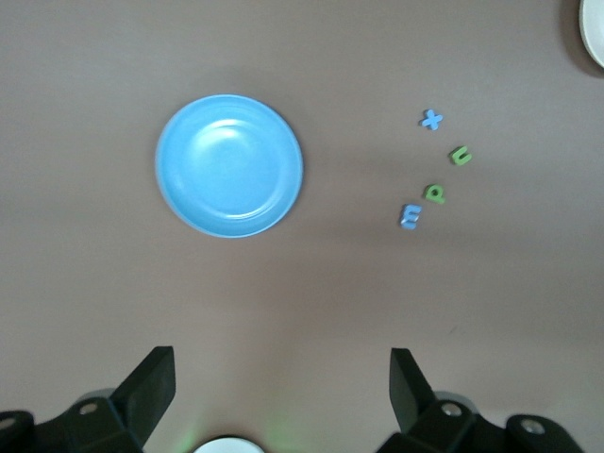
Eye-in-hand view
The up/down move of the end effector in its own frame that lines it up with the blue plate @ x=229, y=156 is 13.6 cm up.
Centering the tool tip on the blue plate @ x=229, y=156 calls for a sideways translation of 9.8 cm to the left.
